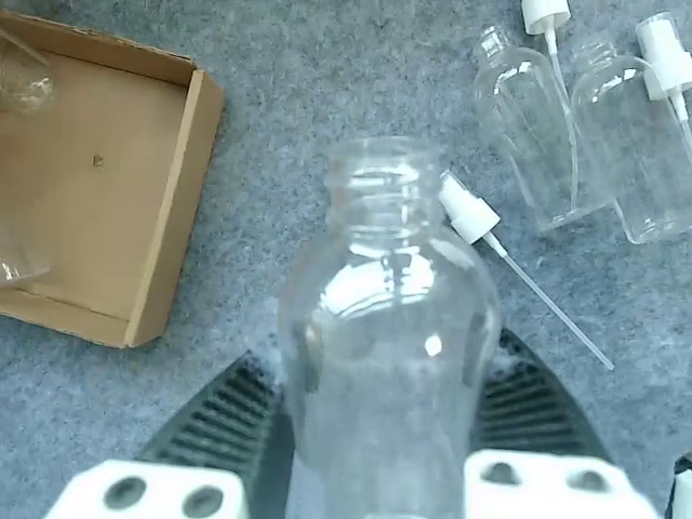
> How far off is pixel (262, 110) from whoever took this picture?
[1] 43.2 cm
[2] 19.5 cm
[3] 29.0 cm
[3] 29.0 cm
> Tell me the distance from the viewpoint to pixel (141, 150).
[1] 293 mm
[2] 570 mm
[1] 293 mm
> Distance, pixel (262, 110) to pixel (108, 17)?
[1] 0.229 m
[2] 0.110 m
[2] 0.110 m
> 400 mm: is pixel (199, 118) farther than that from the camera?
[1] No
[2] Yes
[1] No
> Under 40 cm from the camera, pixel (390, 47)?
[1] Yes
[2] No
[1] Yes
